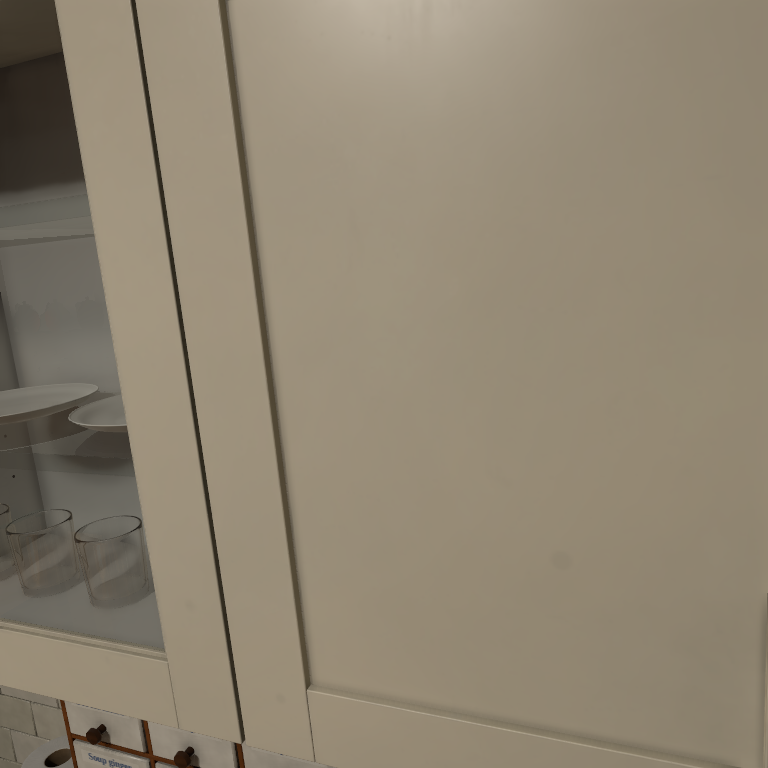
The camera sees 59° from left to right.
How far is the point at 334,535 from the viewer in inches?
20.68

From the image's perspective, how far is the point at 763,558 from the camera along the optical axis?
0.408 m

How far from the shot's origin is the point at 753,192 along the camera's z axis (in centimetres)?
36.9

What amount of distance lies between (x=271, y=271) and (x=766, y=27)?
332 mm

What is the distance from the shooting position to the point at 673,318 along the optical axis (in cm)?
39.9

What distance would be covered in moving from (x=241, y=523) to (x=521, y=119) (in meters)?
0.365

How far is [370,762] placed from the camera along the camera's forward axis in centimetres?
55.1

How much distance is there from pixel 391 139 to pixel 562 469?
0.242 meters

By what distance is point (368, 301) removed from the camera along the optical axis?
471 millimetres

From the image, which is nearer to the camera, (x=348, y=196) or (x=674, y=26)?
(x=674, y=26)

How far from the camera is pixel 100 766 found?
0.997 meters

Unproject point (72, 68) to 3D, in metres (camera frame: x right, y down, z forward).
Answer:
(-0.236, -0.239, 0.514)

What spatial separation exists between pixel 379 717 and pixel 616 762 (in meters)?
0.178

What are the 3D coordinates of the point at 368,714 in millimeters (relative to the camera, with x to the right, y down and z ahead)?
(-12, 264, 541)

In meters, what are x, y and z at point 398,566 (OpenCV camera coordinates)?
(0.011, 0.137, 0.509)

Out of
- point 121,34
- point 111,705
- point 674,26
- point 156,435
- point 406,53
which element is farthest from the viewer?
point 111,705

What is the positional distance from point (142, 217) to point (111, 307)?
0.081 m

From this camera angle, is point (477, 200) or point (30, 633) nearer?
point (477, 200)

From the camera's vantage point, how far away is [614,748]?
1.535ft

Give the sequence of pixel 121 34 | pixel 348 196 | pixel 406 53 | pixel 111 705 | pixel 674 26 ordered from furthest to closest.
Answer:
pixel 111 705 > pixel 121 34 > pixel 348 196 > pixel 406 53 > pixel 674 26

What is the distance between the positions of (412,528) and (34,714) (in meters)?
1.133

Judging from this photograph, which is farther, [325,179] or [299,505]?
[299,505]

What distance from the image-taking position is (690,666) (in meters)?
0.440
